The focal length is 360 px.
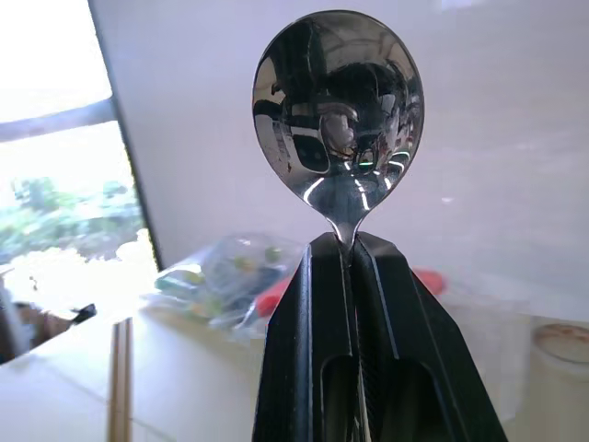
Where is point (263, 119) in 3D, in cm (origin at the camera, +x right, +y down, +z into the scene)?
(-0.8, -3.0, 10.6)

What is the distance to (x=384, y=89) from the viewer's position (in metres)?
0.097

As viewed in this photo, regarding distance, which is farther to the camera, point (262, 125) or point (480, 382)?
point (262, 125)

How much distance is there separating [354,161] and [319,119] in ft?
0.050

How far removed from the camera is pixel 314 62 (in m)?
0.097

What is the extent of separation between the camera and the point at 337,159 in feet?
0.333

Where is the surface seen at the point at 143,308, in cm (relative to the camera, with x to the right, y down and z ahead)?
(-30.2, 17.9, 74.3)

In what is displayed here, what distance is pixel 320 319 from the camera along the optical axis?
0.064 metres

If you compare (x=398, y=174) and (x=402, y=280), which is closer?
(x=402, y=280)

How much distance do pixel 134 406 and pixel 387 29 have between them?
1.782 ft

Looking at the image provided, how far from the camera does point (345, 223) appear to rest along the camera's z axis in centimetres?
10.2

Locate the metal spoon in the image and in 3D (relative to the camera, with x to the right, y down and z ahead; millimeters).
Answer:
[338,102], at (13, -32, 98)

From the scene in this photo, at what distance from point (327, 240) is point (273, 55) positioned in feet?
0.174

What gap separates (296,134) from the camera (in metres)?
0.103

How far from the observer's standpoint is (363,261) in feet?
0.272

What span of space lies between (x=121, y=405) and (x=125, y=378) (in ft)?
0.200

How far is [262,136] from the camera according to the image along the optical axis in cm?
10.7
